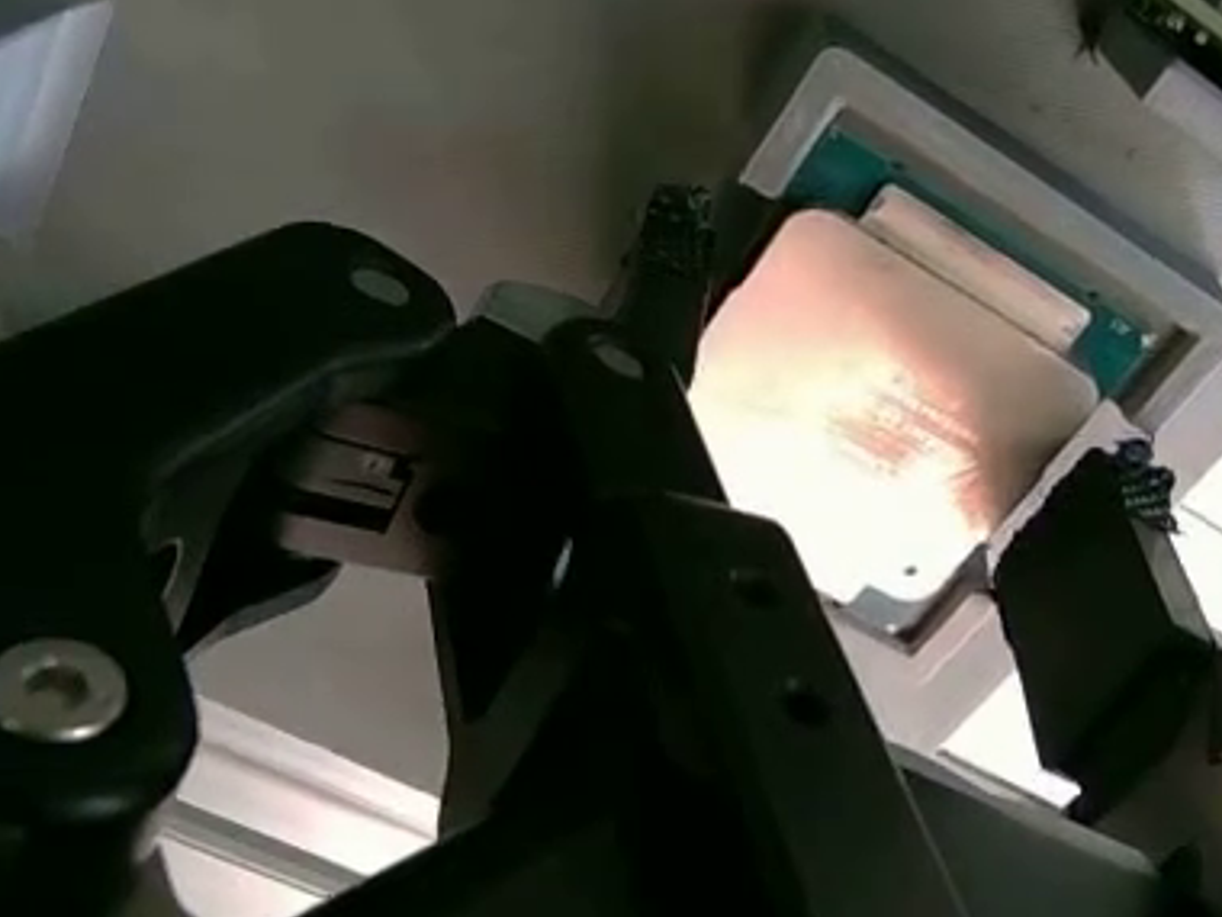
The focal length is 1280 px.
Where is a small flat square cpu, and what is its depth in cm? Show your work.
Position in the image: (876, 403)
Opposite edges: (727, 302), (999, 519)
Size in pixels = sqrt((999 - 727)^2 + (519 - 302)^2) = 348 px
Actual size: about 4.2 cm
Depth = focal length * actual size / size in pixels = 1280 * 4.2 / 348 = 15.4 cm
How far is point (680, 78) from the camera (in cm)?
14.2
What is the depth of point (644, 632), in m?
0.085
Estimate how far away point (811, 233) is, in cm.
13.6
